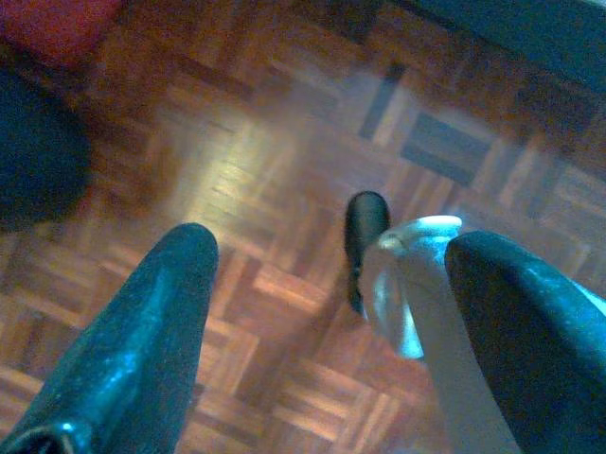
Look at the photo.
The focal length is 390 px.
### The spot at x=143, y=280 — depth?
Maybe 2.7 in.

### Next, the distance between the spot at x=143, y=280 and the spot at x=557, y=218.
It's about 28.5 in.

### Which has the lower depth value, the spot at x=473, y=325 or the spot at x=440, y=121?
It's the spot at x=473, y=325.

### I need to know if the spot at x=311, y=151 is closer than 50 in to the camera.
Yes

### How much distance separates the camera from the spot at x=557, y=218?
It's roughly 25.0 in from the lens.

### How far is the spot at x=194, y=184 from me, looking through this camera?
25.0 in, roughly.

